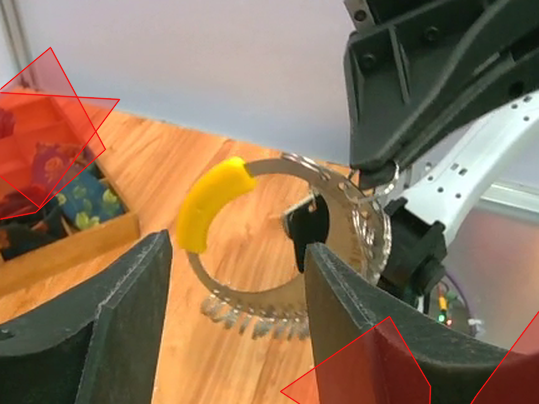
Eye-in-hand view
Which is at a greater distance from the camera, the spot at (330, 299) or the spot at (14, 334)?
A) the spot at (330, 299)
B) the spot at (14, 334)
A

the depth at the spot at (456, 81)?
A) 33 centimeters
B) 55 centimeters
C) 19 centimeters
C

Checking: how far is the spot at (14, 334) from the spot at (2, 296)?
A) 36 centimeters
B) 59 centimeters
B

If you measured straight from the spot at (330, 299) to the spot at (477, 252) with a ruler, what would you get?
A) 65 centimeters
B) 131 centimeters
A

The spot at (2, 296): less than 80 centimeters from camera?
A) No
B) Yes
B

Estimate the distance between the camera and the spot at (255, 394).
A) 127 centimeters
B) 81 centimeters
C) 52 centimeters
C

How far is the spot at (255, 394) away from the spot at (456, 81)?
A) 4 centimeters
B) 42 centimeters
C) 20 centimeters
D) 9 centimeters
B

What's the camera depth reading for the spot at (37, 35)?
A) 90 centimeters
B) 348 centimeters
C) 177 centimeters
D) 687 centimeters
A

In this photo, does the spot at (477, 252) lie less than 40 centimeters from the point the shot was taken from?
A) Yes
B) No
B

